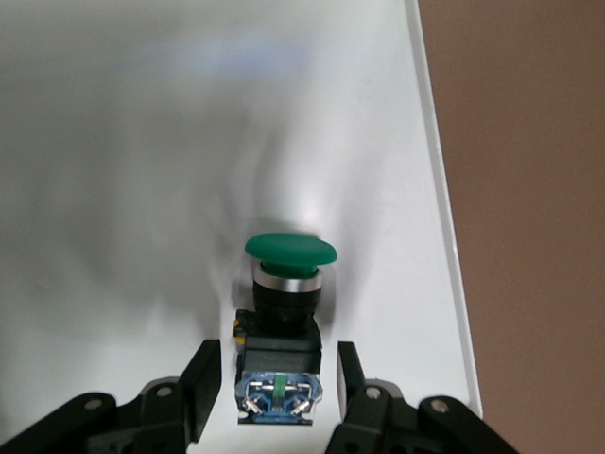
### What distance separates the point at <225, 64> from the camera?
0.16m

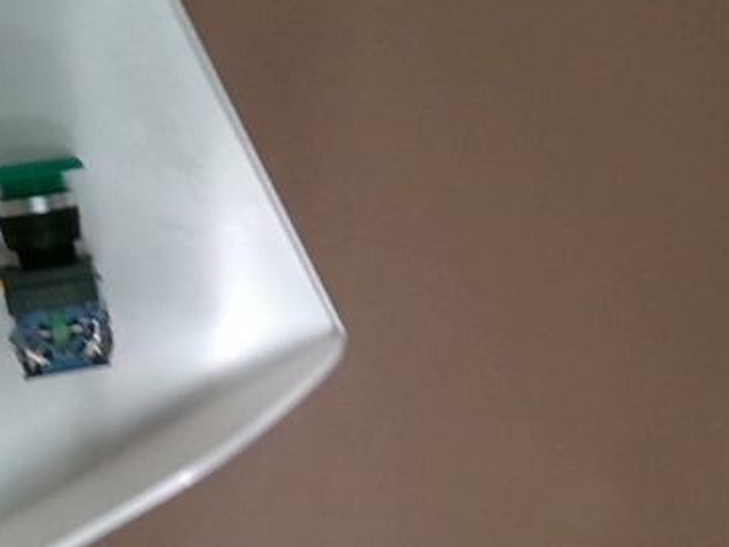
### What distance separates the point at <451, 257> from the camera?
0.43m

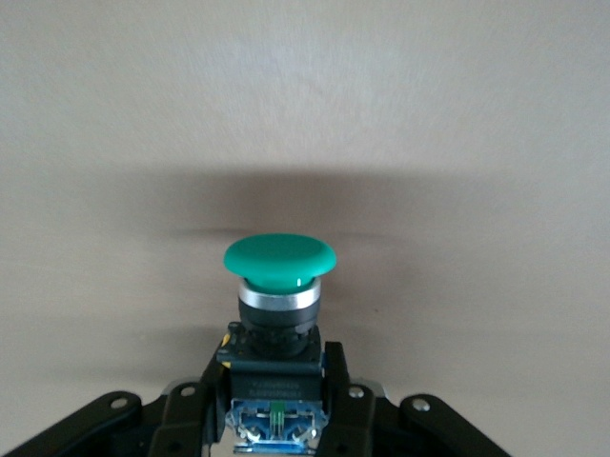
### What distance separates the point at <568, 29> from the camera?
0.15m

